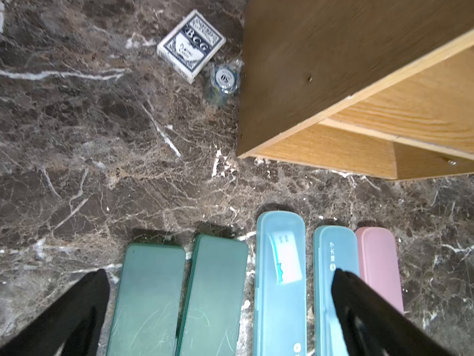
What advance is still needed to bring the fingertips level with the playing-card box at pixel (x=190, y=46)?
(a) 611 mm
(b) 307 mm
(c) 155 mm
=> (b)
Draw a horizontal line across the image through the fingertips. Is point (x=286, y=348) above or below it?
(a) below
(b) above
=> (a)
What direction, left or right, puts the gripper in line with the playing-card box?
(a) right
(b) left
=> (b)
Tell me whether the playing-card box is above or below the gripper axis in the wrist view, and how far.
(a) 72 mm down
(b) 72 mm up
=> (b)
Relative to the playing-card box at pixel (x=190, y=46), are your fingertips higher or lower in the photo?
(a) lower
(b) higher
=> (a)
